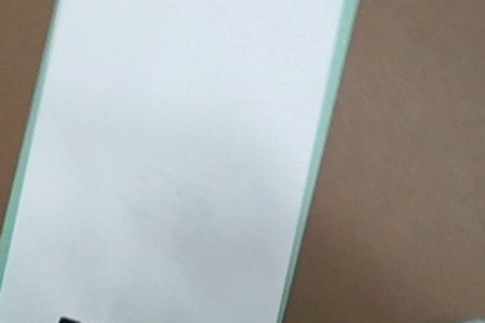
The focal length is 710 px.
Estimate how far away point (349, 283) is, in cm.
48.3
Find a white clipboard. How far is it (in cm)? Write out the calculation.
Position in the image: (169, 173)
Opposite edges: (25, 135), (311, 203)
Size in pixels = sqrt((311 - 25)**2 + (203 - 135)**2) = 294 px
True size ~ 22.3 cm
Distance = focal length * true size / size in pixels = 710 * 22.3 / 294 = 53.9 cm
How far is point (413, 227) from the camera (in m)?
0.476
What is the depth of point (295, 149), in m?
0.496
